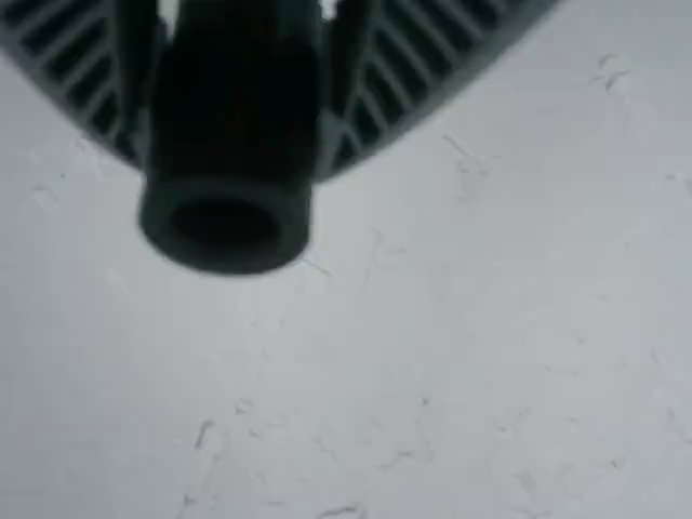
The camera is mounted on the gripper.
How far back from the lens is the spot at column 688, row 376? 18 centimeters
